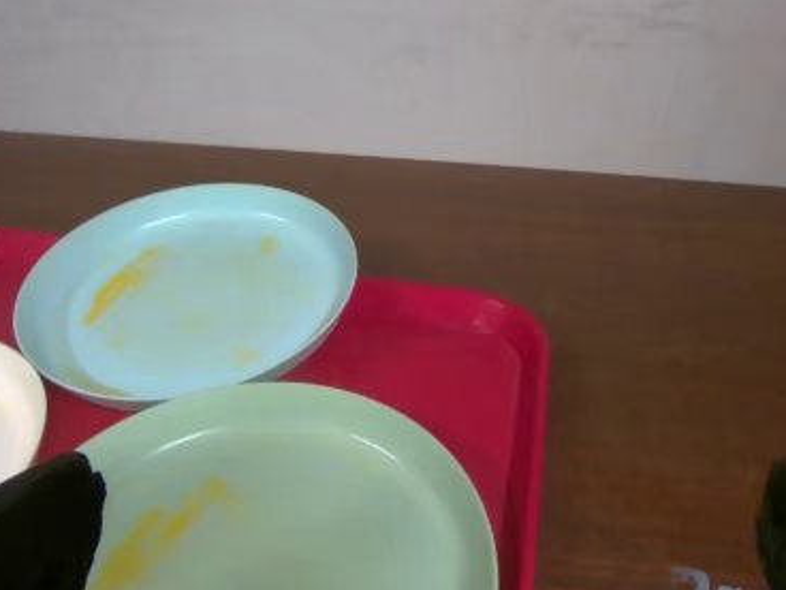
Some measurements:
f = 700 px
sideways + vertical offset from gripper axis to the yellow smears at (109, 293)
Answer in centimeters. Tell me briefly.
You'd move 18.8cm left and 12.8cm down.
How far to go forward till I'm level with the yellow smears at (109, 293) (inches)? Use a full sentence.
The forward offset of the yellow smears at (109, 293) from the gripper's fingertips along the approach axis is 11.2in.
